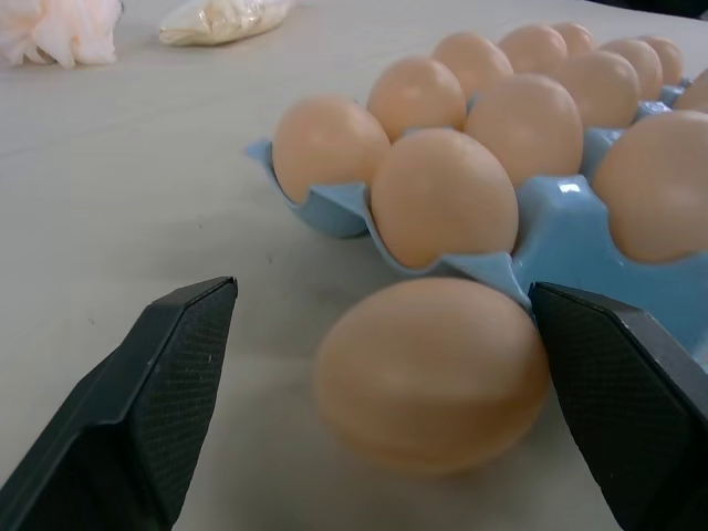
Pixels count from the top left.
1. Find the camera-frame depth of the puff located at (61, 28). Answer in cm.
Around 30.7 cm
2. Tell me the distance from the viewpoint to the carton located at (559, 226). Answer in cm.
Around 12.0 cm
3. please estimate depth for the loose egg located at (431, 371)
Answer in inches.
Around 3.2 in
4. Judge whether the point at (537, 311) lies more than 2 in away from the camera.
Yes
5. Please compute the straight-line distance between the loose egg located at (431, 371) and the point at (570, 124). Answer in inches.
Around 4.2 in
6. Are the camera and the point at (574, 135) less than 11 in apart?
Yes
